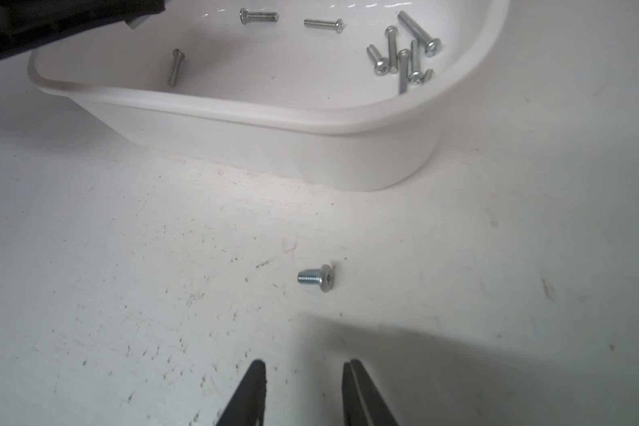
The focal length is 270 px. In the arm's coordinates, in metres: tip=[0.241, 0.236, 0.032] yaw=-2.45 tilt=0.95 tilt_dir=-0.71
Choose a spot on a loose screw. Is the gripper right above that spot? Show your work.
Loose screw: pixel (317, 279)
Where the gripper would land: (316, 372)
Error right in the picture ≈ 0.001 m
Error up in the picture ≈ 0.038 m
Picture right, in the arm's axes = (cos(yaw), sin(yaw)) = (cos(-2.45), sin(-2.45)) = (-0.770, -0.638)
Picture up, in the arm's axes = (-sin(yaw), cos(yaw)) = (0.638, -0.770)
Move = error right × picture right + error up × picture up = 0.001 × (-0.770, -0.638) + 0.038 × (0.638, -0.770) = (0.023, -0.030) m
Goal = tip + move = (0.241, 0.236) + (0.023, -0.030) = (0.264, 0.206) m
Length of the move = √(0.023² + (-0.030)²) = 0.038 m
Lined up (within 0.02 m)? 0.038 ≥ 0.02, so no
